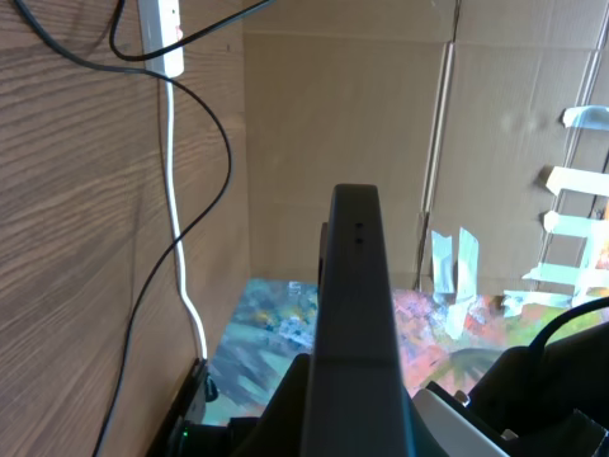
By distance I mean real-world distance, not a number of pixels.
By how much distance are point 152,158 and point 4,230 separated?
0.233 m

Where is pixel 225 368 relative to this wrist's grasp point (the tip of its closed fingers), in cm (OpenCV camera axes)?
(-24.3, 39.2, 117.1)

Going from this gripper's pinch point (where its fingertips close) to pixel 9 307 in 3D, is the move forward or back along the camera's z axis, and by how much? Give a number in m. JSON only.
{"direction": "forward", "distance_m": 0.212}

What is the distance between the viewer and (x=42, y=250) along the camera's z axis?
336 millimetres

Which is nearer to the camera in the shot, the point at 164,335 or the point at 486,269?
the point at 164,335

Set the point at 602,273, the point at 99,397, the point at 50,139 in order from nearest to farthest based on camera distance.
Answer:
the point at 50,139, the point at 99,397, the point at 602,273

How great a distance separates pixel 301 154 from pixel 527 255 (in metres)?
0.622

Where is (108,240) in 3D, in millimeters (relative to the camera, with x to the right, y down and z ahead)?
(-197, 12, 427)

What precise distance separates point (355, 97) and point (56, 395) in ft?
2.553

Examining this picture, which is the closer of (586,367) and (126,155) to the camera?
(586,367)

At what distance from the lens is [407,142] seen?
3.085ft

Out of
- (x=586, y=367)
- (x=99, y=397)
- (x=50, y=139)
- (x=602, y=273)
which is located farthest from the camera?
(x=602, y=273)

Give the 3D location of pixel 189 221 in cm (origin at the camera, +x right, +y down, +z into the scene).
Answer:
(-17.5, -1.1, 64.3)

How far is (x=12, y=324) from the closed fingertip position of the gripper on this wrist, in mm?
308

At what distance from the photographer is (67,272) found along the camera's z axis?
368mm

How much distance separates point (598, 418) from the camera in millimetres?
176

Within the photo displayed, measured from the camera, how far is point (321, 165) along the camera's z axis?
0.980m

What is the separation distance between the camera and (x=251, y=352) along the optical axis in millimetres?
1236

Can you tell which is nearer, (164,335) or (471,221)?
(164,335)

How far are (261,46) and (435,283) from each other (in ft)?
2.349

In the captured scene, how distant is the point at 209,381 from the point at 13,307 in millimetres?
449

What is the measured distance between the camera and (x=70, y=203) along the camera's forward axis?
1.205ft

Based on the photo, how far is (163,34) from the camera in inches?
18.59

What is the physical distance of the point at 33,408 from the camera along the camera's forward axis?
337 mm

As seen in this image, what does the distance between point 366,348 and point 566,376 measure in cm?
17.3

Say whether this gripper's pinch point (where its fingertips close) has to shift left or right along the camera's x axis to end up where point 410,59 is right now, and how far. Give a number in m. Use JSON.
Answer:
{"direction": "right", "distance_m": 0.224}

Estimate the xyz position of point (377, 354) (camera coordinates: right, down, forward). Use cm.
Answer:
(1.3, 2.2, 7.1)
